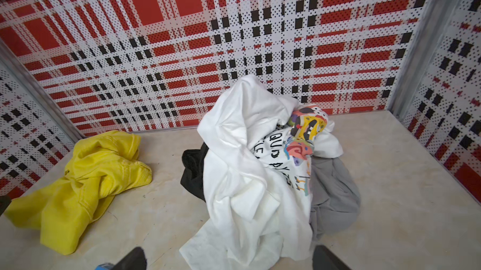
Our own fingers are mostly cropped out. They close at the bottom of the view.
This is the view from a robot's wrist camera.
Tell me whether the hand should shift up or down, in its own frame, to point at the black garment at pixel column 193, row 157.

down

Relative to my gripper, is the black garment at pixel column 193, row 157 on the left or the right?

left

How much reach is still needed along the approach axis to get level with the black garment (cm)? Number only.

27.6

